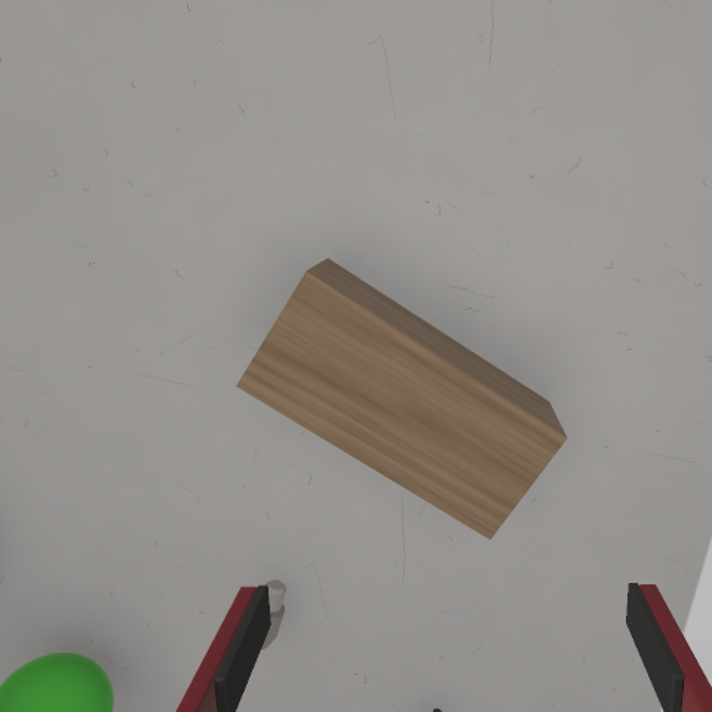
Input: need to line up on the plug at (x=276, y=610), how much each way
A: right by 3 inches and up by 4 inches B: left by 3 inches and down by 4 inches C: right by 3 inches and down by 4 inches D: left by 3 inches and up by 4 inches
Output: B
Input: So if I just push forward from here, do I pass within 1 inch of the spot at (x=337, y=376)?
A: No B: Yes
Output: A
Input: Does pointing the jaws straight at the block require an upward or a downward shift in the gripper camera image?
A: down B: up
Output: B
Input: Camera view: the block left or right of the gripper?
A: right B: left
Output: B
